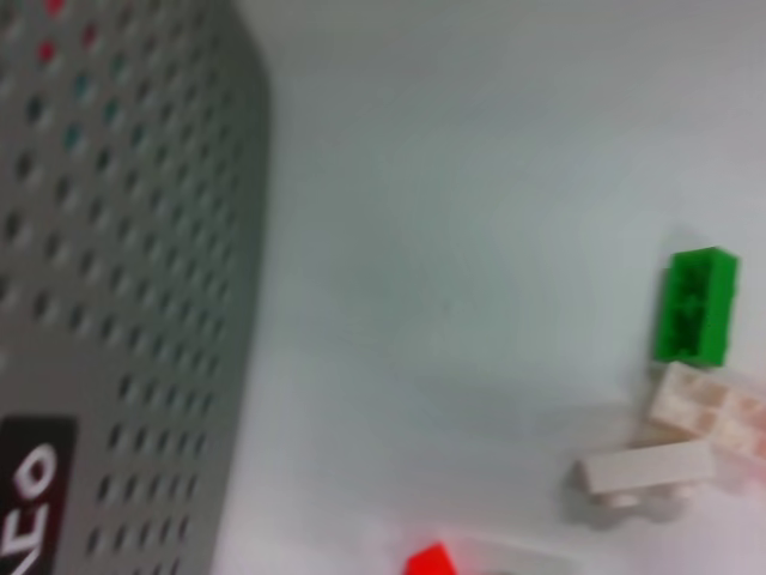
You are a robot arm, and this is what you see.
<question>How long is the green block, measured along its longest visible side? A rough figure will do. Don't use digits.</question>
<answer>three centimetres</answer>
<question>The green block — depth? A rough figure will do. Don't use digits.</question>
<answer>twenty centimetres</answer>
